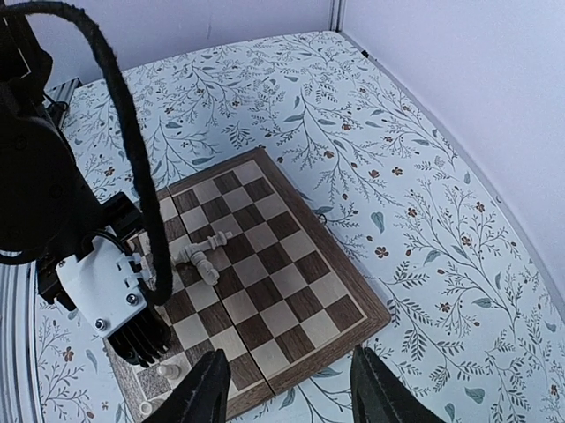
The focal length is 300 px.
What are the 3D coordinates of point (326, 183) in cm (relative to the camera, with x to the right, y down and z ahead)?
(5.9, -3.6, 41.6)

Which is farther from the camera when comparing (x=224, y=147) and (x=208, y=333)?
(x=224, y=147)

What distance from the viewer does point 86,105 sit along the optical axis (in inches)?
21.29

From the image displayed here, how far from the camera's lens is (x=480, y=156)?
1.469 feet

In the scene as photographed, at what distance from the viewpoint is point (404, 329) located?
304mm

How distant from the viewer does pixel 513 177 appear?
1.274 feet

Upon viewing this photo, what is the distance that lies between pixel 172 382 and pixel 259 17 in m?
0.80

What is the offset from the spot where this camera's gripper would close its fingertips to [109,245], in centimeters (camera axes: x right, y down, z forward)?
(-11.6, -2.9, 8.0)

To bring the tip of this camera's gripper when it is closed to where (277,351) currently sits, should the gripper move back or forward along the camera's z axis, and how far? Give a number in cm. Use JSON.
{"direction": "forward", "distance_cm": 17.7}

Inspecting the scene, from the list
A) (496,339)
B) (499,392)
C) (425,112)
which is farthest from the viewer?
(425,112)

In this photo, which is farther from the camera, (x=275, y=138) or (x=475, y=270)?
(x=275, y=138)

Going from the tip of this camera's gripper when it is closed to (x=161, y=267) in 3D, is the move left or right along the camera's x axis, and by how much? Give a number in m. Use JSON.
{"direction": "left", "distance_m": 0.047}

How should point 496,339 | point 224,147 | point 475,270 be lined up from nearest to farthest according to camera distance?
1. point 496,339
2. point 475,270
3. point 224,147

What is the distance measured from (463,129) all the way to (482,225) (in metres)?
0.19

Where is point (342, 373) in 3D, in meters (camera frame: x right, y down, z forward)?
(0.062, 0.171, 0.279)

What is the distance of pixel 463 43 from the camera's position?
39.5 centimetres

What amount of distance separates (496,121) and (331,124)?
11.11 inches

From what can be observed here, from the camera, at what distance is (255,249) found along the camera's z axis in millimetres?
332

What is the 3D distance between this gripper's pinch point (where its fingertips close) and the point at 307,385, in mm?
222

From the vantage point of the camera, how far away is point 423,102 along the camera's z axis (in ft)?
1.78

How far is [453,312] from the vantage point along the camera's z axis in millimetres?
311

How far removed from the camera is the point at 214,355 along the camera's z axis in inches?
3.47

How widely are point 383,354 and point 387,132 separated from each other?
0.35 metres

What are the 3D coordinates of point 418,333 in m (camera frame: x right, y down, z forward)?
(0.154, 0.141, 0.300)

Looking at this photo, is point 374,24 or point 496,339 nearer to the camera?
point 496,339

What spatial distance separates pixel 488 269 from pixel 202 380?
40.4 centimetres

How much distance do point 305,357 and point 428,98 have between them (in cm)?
52.6
